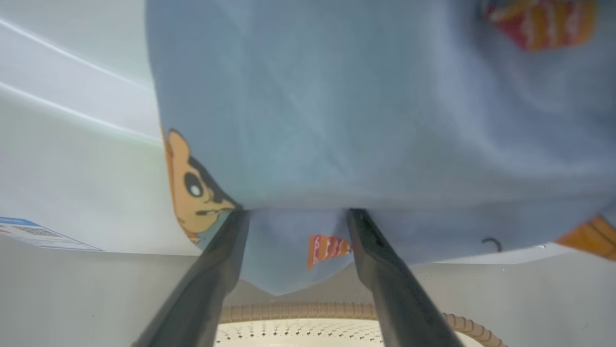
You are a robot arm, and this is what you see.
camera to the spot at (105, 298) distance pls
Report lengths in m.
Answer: Approximately 0.289 m
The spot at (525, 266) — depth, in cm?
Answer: Approximately 37.4 cm
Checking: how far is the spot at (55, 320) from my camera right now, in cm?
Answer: Approximately 27.2 cm
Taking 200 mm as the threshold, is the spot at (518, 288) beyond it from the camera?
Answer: Yes
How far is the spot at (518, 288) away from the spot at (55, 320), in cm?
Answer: Approximately 60.5 cm
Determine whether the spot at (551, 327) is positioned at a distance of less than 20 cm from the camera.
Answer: No
